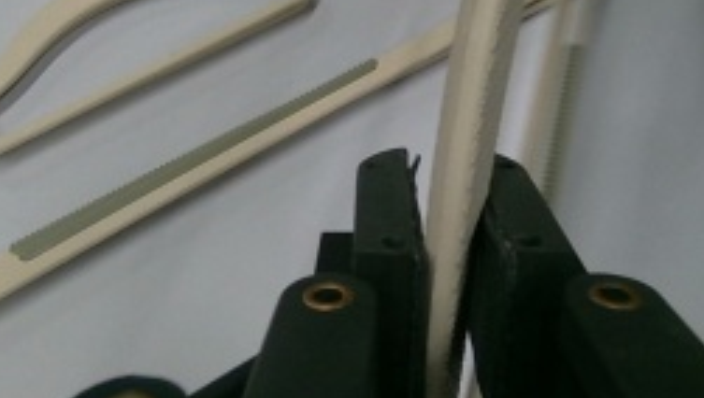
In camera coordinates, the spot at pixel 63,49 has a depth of 26.8 cm.
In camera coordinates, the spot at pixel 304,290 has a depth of 7.5 cm.
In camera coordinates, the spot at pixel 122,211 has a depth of 22.6 cm.
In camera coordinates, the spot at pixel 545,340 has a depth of 8.0 cm.
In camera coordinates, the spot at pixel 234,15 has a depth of 26.9 cm.
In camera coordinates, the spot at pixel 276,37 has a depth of 26.1 cm.
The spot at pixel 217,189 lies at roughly 23.1 cm from the camera.
